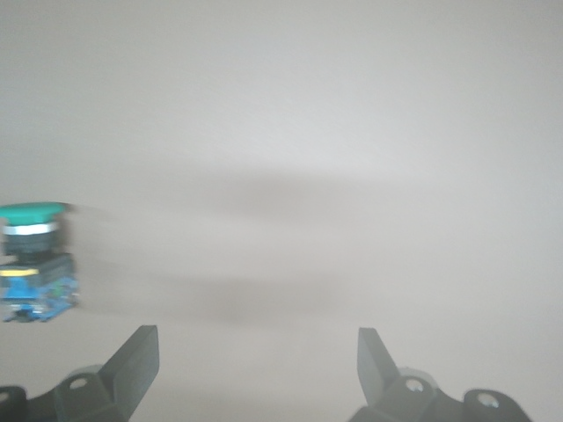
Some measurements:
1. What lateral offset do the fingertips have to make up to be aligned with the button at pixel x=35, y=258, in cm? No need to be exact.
left 15
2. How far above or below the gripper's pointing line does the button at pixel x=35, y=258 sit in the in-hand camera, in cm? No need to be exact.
up 2
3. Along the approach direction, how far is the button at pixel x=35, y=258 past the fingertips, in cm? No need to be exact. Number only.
6
